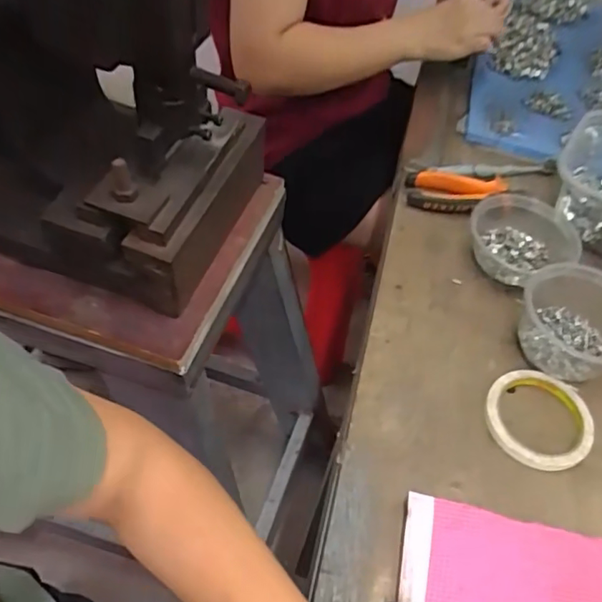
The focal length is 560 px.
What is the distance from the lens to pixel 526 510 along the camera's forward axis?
1.364ft

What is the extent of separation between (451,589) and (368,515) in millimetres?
81

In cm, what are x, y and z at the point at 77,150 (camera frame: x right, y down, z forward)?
(-19.6, -12.6, 53.9)

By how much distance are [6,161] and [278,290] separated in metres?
0.344

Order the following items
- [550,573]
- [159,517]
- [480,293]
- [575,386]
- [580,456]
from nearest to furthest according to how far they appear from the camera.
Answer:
[159,517]
[550,573]
[580,456]
[575,386]
[480,293]

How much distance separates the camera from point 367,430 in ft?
1.487

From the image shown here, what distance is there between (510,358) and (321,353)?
0.901m

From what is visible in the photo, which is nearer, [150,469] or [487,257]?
[150,469]

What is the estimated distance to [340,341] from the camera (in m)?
1.374

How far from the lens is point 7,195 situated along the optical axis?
59.3cm

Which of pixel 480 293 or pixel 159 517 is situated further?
pixel 480 293

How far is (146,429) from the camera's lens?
1.197 feet

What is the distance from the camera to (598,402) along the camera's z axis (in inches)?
19.52

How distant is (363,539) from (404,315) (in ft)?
0.765

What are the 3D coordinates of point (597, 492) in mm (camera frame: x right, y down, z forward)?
(250, 162, 432)

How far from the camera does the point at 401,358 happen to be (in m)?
0.511

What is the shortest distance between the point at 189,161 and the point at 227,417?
2.395 feet

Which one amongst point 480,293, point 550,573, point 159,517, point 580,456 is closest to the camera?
point 159,517

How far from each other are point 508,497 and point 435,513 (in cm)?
7.4

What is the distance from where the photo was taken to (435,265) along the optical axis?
0.599 m

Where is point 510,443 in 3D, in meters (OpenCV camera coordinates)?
(0.181, 0.124, 0.454)

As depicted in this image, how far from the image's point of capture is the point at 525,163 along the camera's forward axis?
72.6 centimetres
